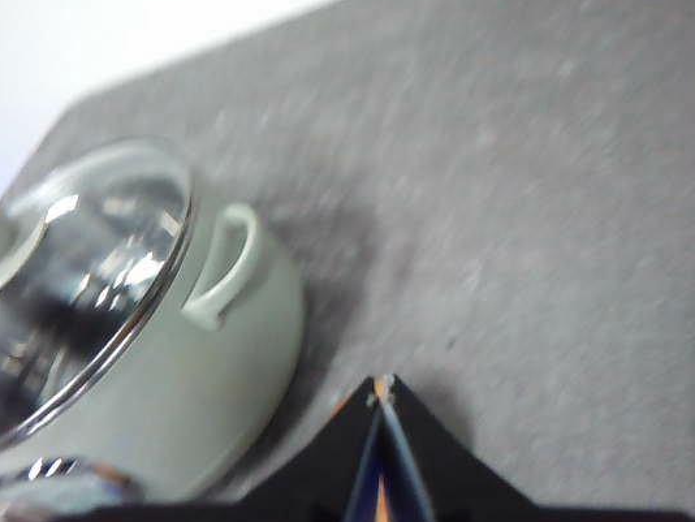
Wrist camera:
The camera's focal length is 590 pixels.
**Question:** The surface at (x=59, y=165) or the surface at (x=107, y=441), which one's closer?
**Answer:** the surface at (x=107, y=441)

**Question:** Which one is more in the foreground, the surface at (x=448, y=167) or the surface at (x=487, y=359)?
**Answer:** the surface at (x=487, y=359)

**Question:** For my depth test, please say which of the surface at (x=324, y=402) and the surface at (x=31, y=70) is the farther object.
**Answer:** the surface at (x=31, y=70)

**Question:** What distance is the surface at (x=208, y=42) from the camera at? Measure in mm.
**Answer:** about 888mm

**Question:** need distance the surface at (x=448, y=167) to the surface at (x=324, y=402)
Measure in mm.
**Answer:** about 210mm

